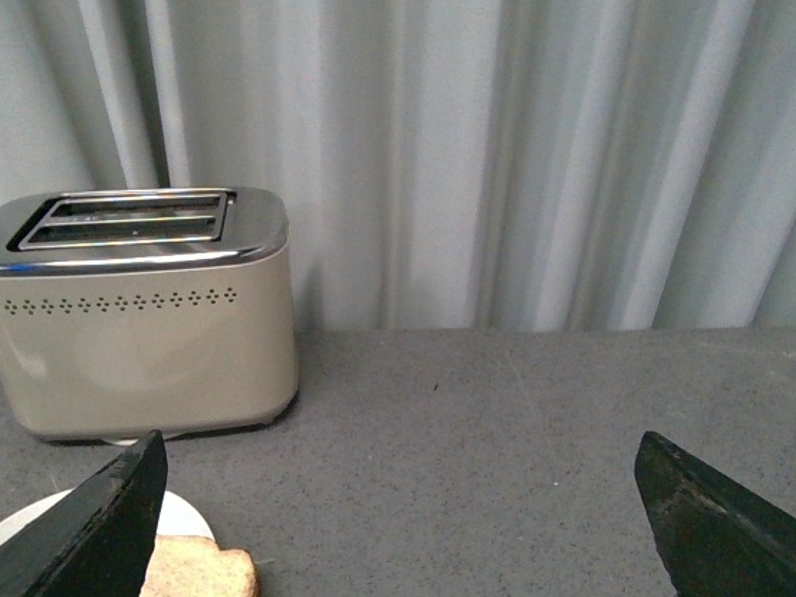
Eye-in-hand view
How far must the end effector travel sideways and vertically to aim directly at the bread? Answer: left 9.6 cm / down 25.1 cm
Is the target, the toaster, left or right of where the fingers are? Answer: left
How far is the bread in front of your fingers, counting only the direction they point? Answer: 14.2 cm
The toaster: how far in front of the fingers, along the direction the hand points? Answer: 29.8 cm
